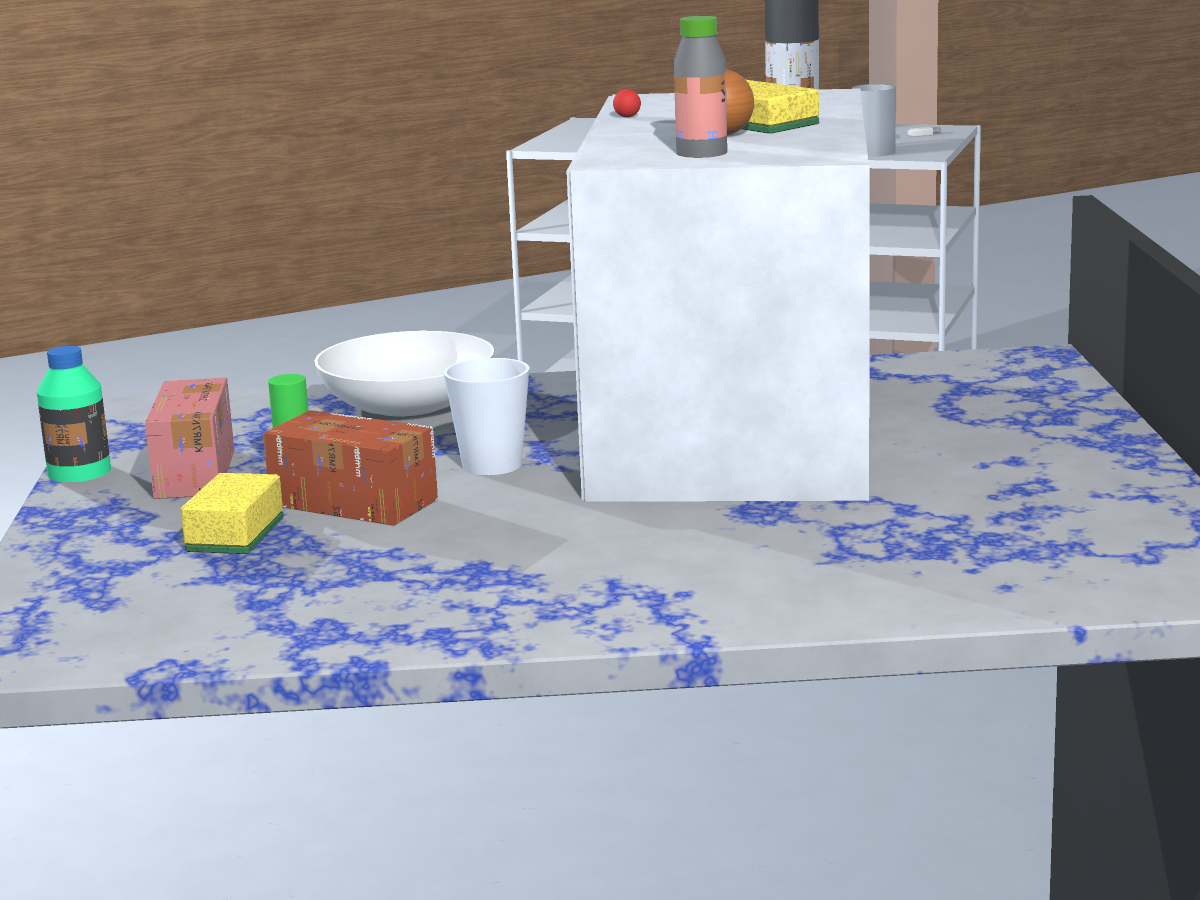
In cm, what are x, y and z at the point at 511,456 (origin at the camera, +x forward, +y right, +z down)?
(185.7, -7.9, 0.6)

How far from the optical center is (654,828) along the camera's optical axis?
8.884 ft

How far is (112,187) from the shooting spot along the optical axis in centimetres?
497.6

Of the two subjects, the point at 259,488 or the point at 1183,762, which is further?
the point at 1183,762

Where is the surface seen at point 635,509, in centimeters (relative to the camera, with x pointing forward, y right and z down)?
(176.0, 3.0, 5.0)

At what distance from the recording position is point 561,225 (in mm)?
3526

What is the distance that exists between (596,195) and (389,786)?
53.54 inches

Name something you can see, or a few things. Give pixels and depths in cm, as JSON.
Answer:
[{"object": "ball", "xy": [626, 103], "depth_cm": 190.3}, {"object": "sponge", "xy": [232, 513], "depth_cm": 168.8}]

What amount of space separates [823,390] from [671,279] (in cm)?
15.7

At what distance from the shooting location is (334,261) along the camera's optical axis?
5.27 meters

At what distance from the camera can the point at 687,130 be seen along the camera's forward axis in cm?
172.0

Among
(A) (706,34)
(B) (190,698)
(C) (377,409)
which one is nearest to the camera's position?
(B) (190,698)

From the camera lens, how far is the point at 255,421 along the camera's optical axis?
2034 mm

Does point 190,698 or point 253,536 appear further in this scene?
point 253,536

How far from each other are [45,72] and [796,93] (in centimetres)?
339.1

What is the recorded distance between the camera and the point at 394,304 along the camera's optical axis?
17.386 feet

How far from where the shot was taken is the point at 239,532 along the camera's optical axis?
5.551ft

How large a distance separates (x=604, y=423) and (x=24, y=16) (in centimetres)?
343.7
